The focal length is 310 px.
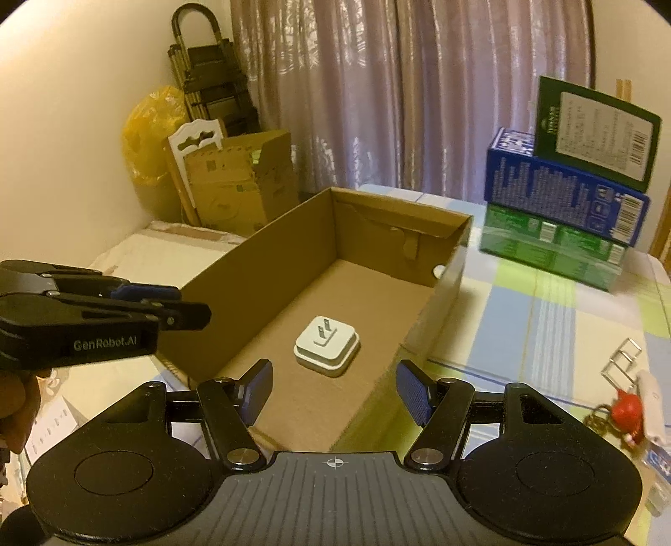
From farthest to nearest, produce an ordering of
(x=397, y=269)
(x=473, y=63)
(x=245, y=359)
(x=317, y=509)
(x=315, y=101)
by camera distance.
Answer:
(x=315, y=101)
(x=473, y=63)
(x=397, y=269)
(x=245, y=359)
(x=317, y=509)

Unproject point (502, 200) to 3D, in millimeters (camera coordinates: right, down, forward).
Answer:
(263, -143, 431)

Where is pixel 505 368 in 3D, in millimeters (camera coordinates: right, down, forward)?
(206, 93, 331)

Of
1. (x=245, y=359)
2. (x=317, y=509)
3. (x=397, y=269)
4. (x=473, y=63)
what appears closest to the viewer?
(x=317, y=509)

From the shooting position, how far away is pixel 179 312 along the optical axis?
0.559 feet

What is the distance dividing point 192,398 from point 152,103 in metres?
1.600

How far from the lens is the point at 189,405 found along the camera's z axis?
0.084 meters

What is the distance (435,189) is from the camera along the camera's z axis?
1.487m

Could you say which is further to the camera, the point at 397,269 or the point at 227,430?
the point at 397,269

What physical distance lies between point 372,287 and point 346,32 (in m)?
1.429

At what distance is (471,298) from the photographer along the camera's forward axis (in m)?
0.430

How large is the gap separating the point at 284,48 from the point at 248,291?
5.414ft

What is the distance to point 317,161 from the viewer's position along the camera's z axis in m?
1.738

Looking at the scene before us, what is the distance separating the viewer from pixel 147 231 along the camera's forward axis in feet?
4.586

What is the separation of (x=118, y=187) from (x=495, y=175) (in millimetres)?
1601

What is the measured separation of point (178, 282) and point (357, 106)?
1199 mm

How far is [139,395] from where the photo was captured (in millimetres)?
76

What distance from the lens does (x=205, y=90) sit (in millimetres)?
1387

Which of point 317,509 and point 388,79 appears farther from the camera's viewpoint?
point 388,79

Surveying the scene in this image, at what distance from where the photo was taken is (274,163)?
44.50 inches

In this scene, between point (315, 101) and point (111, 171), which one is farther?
point (315, 101)

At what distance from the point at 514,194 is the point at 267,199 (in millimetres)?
948

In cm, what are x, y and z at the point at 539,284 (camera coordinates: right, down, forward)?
(33.2, -1.0, 43.2)
